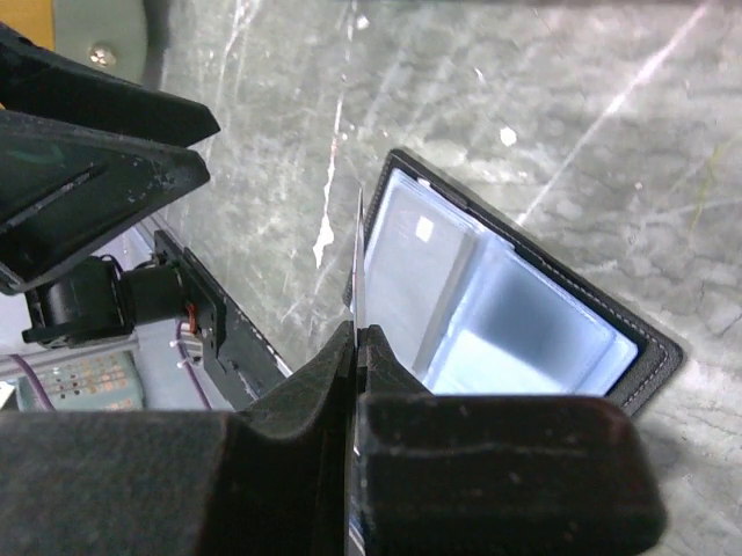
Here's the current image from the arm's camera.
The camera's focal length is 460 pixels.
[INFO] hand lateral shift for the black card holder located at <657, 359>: 97 mm right
